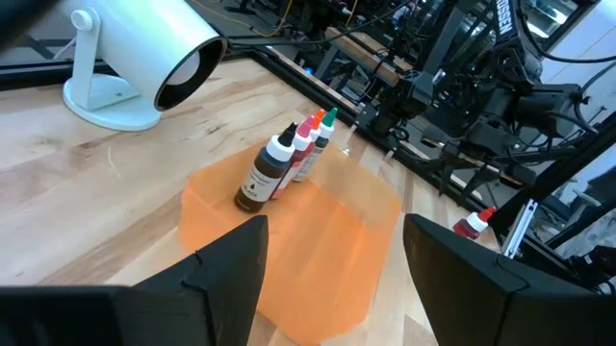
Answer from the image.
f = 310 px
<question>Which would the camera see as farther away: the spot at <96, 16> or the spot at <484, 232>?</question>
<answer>The spot at <484, 232> is more distant.</answer>
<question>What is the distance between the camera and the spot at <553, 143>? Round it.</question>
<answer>The depth is 0.68 meters.</answer>
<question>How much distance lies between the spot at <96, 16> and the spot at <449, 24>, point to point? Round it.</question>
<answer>Approximately 0.64 meters.</answer>
